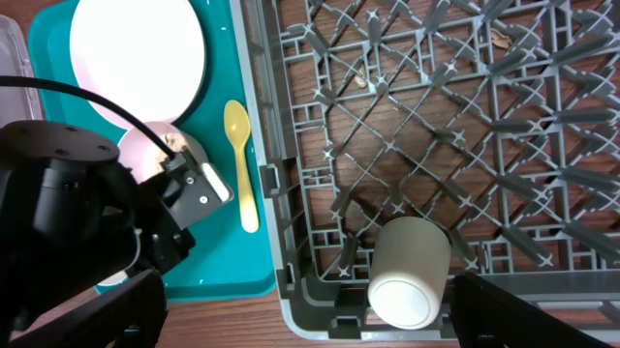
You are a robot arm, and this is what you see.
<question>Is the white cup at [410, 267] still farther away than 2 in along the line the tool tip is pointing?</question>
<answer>Yes.</answer>
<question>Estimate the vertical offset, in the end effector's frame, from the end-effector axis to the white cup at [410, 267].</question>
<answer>Down 10.3 cm.</answer>
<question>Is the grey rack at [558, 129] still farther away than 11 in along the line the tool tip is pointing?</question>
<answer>No.</answer>
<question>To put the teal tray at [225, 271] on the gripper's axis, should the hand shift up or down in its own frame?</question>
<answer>Down.</answer>
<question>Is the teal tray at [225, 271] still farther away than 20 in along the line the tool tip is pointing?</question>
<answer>No.</answer>
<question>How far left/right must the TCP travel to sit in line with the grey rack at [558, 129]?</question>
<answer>Right 23.4 cm.</answer>
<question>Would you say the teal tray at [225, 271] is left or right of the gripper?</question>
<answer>Left.</answer>
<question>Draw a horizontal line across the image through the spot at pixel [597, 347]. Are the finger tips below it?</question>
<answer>No.</answer>
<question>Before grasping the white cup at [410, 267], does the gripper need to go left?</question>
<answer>No.</answer>
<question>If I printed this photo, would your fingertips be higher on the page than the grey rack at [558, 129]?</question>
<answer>No.</answer>
